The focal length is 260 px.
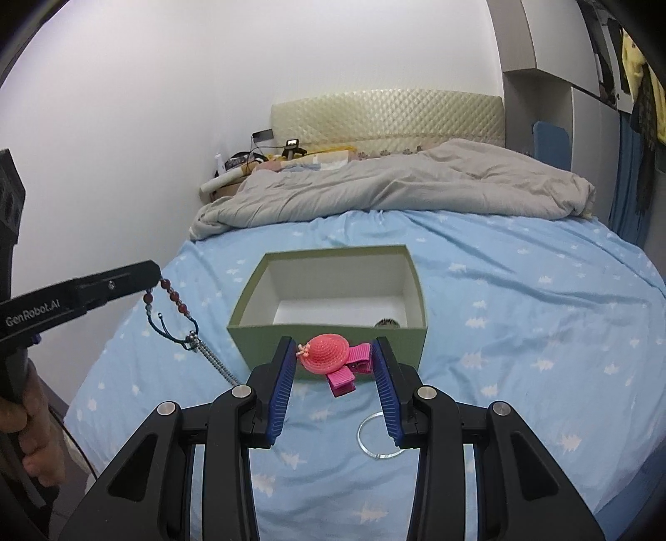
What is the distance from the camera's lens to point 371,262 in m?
0.413

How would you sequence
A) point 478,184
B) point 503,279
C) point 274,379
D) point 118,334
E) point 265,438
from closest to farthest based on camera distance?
point 265,438 → point 274,379 → point 503,279 → point 118,334 → point 478,184

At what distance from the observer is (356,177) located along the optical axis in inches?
34.18

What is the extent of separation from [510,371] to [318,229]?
60.2 cm

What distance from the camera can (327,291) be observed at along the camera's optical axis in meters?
0.461

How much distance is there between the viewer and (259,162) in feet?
5.364

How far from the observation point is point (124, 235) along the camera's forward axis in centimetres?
88.5

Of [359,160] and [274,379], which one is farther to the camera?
[359,160]

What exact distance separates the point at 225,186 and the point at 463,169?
1.414 metres

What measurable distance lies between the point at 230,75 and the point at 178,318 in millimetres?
1923

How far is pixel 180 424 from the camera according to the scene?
0.198 ft

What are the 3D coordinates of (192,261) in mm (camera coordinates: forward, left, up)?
(696, 421, 50)

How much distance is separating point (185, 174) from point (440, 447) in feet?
5.536

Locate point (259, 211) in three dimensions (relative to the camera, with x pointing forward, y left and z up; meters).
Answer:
(0.808, 0.235, 0.221)

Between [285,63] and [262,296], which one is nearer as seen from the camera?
[262,296]

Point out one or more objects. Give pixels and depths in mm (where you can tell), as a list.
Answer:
- bed (520, 299): 383 mm
- silver chain (213, 361)
- pink hair clip (333, 357): 112 mm

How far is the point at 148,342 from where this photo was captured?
0.427m

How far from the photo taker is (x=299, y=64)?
1.350 metres
